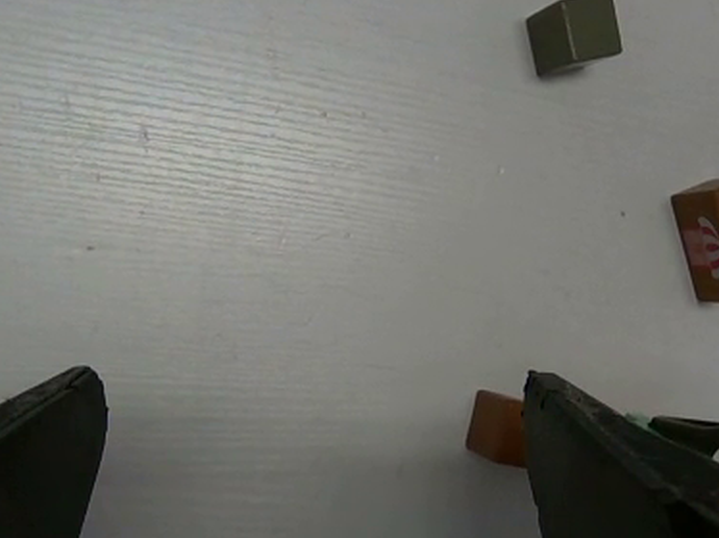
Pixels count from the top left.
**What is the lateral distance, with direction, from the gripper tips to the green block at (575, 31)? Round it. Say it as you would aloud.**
Right: eleven centimetres

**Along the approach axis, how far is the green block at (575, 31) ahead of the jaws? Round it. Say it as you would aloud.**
Twenty-three centimetres

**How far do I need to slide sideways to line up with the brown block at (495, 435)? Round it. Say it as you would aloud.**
Right: eight centimetres

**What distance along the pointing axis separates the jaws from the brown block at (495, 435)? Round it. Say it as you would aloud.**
Nine centimetres

